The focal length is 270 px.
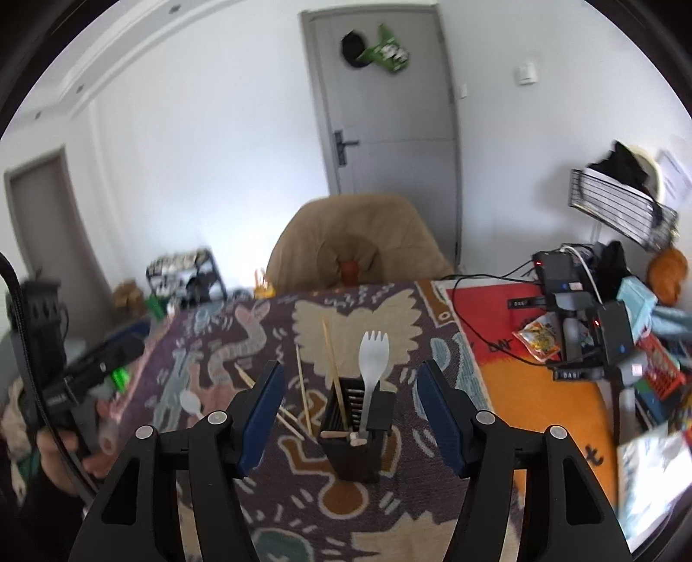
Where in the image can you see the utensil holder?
[357,428]

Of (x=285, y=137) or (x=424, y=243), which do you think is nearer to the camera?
(x=424, y=243)

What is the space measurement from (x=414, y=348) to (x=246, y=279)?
1872 mm

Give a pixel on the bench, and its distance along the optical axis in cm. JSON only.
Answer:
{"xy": [450, 355], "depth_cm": 40.6}

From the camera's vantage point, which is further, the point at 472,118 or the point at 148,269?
the point at 148,269

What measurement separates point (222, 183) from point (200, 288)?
2.588 feet

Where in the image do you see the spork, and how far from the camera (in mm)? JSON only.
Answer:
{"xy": [373, 359], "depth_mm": 241}

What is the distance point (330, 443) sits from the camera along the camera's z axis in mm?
200

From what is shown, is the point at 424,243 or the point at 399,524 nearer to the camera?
the point at 399,524

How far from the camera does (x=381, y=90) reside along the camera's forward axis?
1.24 m

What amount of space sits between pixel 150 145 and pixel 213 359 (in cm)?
198.1

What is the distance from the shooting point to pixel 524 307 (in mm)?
396

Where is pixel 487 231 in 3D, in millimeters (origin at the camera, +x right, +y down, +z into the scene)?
(747, -365, 1289)

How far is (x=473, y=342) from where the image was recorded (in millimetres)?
428

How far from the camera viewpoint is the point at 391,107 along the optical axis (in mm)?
1301

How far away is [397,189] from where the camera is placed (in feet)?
5.30

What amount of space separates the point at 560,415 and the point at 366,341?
32.2 cm

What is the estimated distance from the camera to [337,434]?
20.7 centimetres

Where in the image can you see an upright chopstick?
[332, 363]

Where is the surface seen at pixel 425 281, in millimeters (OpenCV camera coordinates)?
(175, -39, 607)

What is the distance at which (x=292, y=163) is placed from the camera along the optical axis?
1.52 metres

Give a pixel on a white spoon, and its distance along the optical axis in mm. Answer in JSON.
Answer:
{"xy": [190, 402], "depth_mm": 382}
